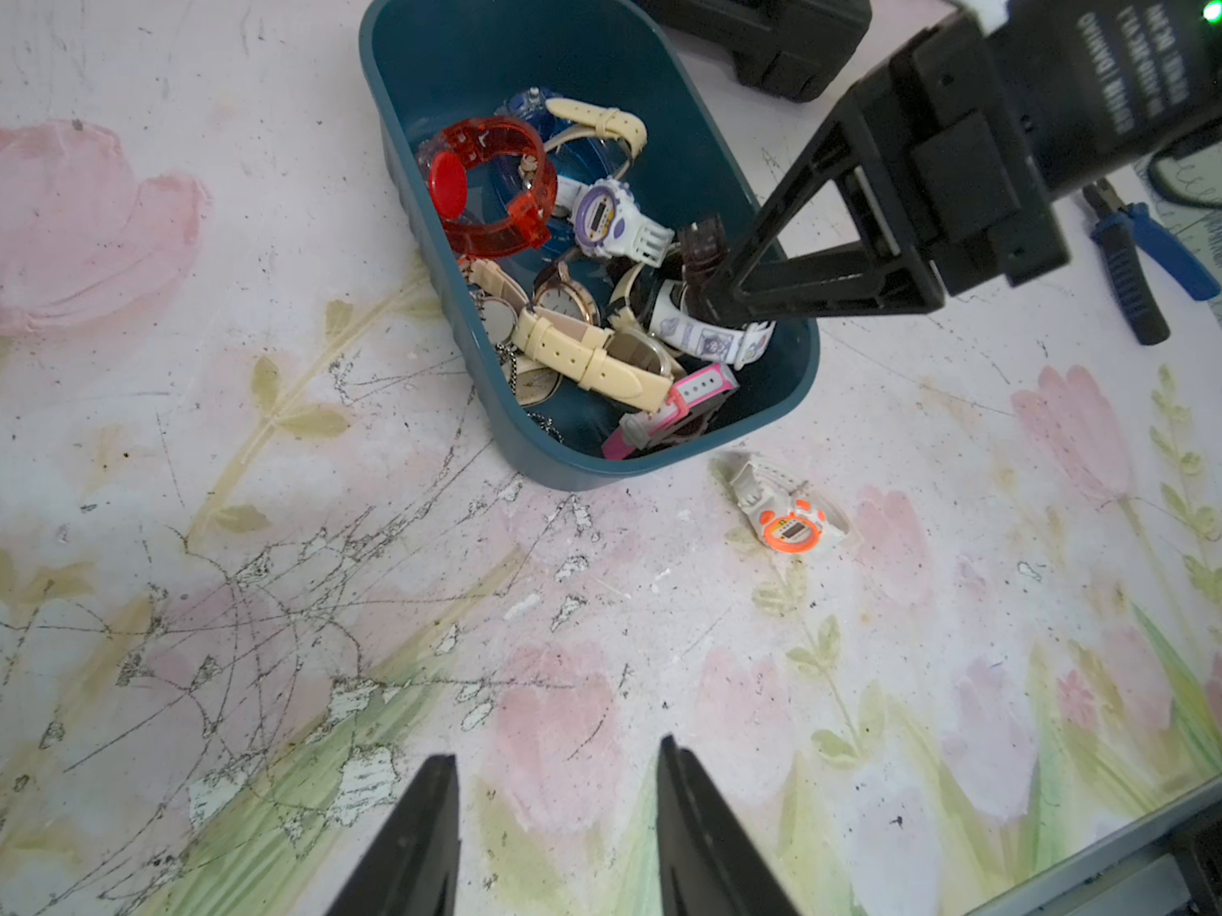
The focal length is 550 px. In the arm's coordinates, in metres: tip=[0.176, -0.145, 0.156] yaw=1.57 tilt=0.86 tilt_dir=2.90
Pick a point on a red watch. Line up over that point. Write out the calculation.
Red watch: pixel (476, 140)
Going straight down, the gripper lands at: (464, 733)
Gap right in the picture ~ -0.013 m (as if seen from straight overhead; perspective puts the point's pixel right of the landing spot)
Gap up in the picture ~ 0.261 m
Picture right, in the arm's axes = (cos(yaw), sin(yaw)) = (cos(1.57), sin(1.57)) = (0.001, 1.000)
Picture up, in the arm's axes = (-sin(yaw), cos(yaw)) = (-1.000, 0.001)
Move = gap right * picture right + gap up * picture up = -0.013 * (0.001, 1.000) + 0.261 * (-1.000, 0.001) = (-0.261, -0.013) m
Goal = tip + move = (0.176, -0.145) + (-0.261, -0.013) = (-0.085, -0.158) m
Distance to move = sqrt((-0.261)**2 + (-0.013)**2) = 0.261 m
Lined up already (within 0.02 m)? 0.261 >= 0.02, so no
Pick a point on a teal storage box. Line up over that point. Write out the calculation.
Teal storage box: pixel (449, 55)
Going straight down, the gripper lands at: (464, 733)
Gap right in the picture ~ -0.030 m
Gap up in the picture ~ 0.303 m
Picture right, in the arm's axes = (cos(yaw), sin(yaw)) = (cos(1.57), sin(1.57)) = (0.001, 1.000)
Picture up, in the arm's axes = (-sin(yaw), cos(yaw)) = (-1.000, 0.001)
Move = gap right * picture right + gap up * picture up = -0.030 * (0.001, 1.000) + 0.303 * (-1.000, 0.001) = (-0.303, -0.030) m
Goal = tip + move = (0.176, -0.145) + (-0.303, -0.030) = (-0.127, -0.175) m
Distance to move = sqrt((-0.303)**2 + (-0.030)**2) = 0.304 m
Lined up already (within 0.02 m)? 0.304 >= 0.02, so no
